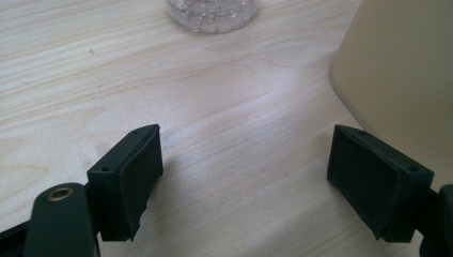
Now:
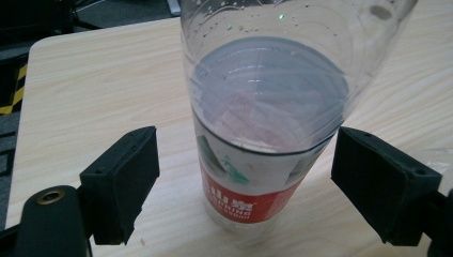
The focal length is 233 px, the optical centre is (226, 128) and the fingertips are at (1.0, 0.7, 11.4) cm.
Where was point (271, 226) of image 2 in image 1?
[250, 30]
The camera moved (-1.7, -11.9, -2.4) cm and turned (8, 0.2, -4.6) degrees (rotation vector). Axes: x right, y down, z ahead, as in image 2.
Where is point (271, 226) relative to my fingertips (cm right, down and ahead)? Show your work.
Same point in image 1: (250, 30)
Lens distortion: small
With the camera's turn undone = (250, 30) rotated by (-8, -0.2, 4.6) degrees = (254, 68)
Disparity in y = 68 − 226 = -158 px
Pixels from centre = 68 − 128 = -60 px
Depth = (focal length × move down − pixels from centre × move ahead) / disparity = (233 × (-11.9) − (-60) × (-2.4)) / (-158) = (-2772.7 − 144) / (-158) = -2916.7 / (-158) = 18.5 cm
Right of the camera = (x − centre x) × depth / focal length = (271 − 226) × 18.5 / 233 = 3.6 cm
Down from the camera = (y − centre y) × depth / focal length = (226 − 128) × 18.5 / 233 = 7.8 cm
Offset = (right, down, depth) − fingertips = (3.6, 7.8, 18.5) − (1.0, 0.7, 11.4) = (2.6, 7.1, 7.1) cm
If I closed now, would that point be between the fingertips? no
